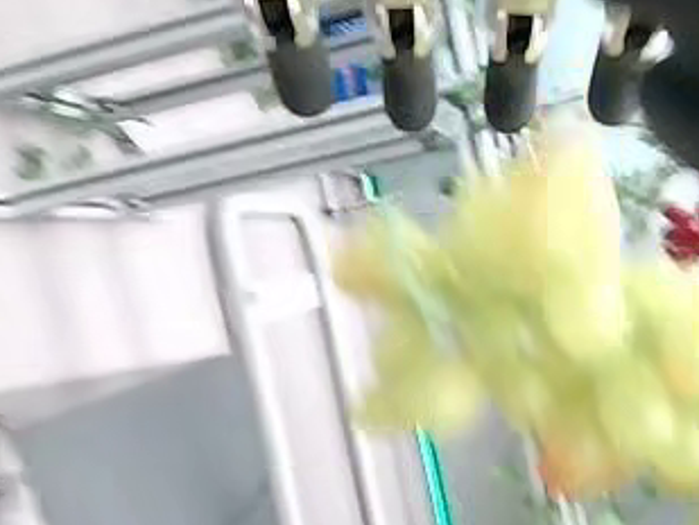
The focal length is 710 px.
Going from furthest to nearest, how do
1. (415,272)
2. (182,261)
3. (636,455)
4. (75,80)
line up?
(182,261)
(75,80)
(415,272)
(636,455)

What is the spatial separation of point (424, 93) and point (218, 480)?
1.731 ft

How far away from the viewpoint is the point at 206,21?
3.212 feet

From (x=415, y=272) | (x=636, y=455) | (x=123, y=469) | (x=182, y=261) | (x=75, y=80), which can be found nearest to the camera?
(x=636, y=455)

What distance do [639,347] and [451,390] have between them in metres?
0.053

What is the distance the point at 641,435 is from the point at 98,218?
115.3cm

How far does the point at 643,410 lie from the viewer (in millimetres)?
170

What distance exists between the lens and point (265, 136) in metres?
0.942

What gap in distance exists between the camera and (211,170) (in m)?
0.978

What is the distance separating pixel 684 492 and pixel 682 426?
23mm

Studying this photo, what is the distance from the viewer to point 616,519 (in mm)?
211

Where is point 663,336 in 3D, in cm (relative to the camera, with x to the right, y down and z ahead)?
(8.2, 1.9, 17.4)

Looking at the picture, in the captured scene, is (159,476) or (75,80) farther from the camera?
(75,80)

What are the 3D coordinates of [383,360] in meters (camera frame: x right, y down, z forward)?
(0.010, 0.030, 0.211)

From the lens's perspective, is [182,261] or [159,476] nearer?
[159,476]

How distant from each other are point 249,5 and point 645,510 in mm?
171

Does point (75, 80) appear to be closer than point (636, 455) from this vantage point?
No

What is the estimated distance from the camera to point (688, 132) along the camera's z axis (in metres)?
0.064

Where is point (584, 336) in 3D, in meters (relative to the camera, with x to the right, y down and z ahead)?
(0.060, 0.019, 0.173)

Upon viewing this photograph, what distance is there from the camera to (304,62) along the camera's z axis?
6.16 inches

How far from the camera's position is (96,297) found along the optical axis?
117.5cm

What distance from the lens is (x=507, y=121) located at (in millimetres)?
183

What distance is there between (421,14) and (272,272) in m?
1.314
